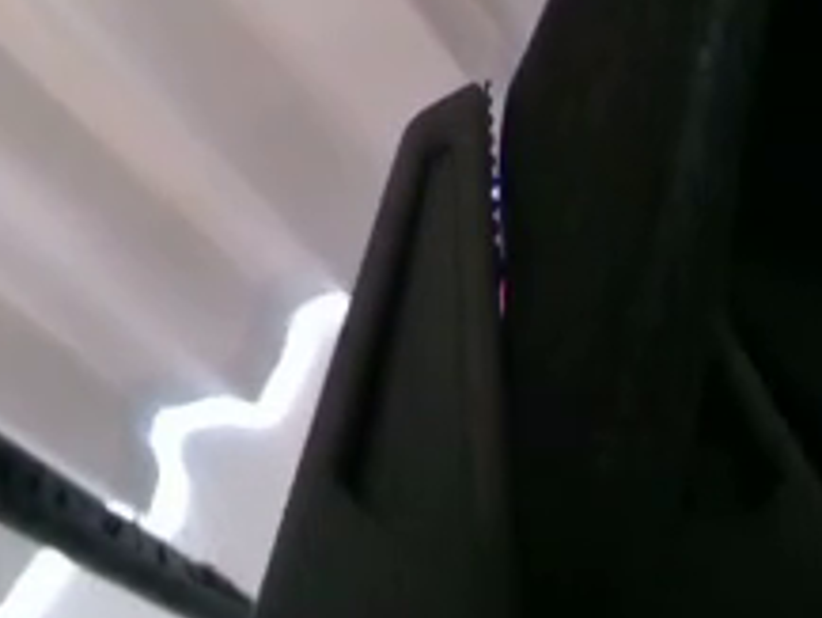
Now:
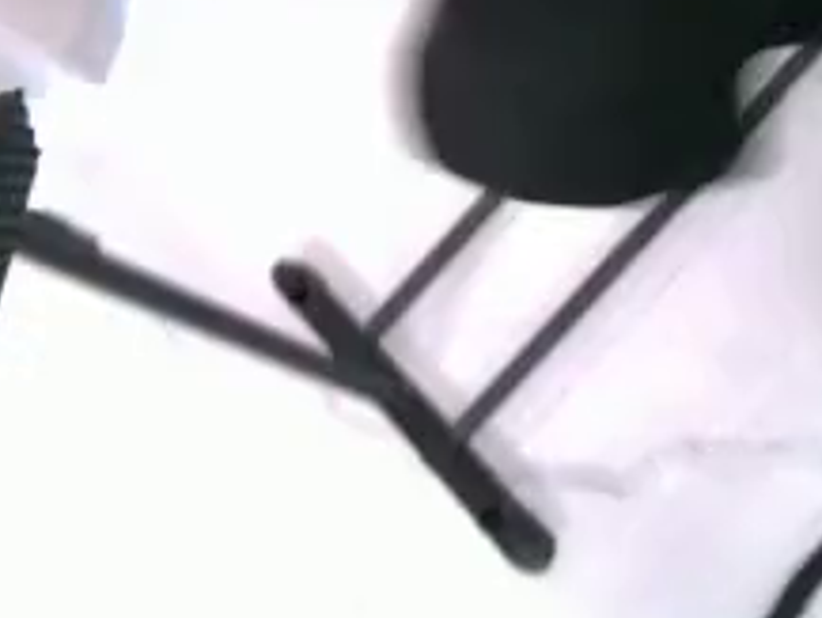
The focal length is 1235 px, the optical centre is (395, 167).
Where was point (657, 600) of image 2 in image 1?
out of view
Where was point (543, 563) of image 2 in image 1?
out of view
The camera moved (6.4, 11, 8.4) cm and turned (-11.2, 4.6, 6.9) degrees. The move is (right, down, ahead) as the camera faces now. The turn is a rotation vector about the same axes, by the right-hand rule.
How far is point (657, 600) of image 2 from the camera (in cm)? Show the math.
Same point in image 1: out of view, so can't triangulate
Depth ≈ 98.5 cm
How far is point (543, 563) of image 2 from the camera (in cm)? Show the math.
Same point in image 1: out of view, so can't triangulate
Depth ≈ 102.4 cm
